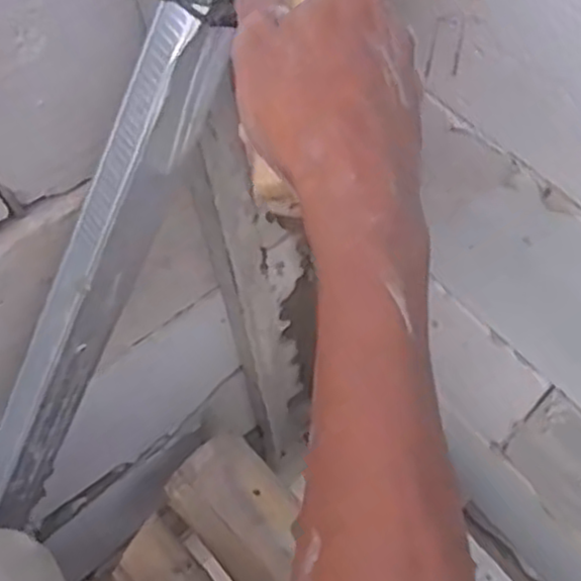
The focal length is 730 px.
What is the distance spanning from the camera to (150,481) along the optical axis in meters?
0.84

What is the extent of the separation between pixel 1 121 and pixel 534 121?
11.89 inches

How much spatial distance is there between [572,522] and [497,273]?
0.34 meters

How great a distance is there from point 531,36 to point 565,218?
4.86 inches

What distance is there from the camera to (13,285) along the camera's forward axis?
469mm

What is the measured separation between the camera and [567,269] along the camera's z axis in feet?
1.64

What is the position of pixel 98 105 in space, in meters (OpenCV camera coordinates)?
(-0.107, -0.104, 0.418)

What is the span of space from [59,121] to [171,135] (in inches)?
2.82

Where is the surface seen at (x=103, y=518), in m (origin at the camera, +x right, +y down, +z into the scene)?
(-0.203, 0.250, 0.821)

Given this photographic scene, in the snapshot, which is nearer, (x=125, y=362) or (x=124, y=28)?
(x=124, y=28)

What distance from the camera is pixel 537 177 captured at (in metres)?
0.46

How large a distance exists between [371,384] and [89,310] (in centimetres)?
26.0

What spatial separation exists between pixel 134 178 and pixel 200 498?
46.1cm

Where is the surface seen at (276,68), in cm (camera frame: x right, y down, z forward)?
(-0.4, -8.0, 26.2)

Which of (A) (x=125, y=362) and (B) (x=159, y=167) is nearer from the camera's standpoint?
(B) (x=159, y=167)

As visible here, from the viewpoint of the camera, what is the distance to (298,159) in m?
0.24

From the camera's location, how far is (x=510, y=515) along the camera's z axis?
3.101 feet

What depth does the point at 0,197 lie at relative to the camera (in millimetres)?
417

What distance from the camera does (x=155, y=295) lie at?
60.1 cm

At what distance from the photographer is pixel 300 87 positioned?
25.5cm
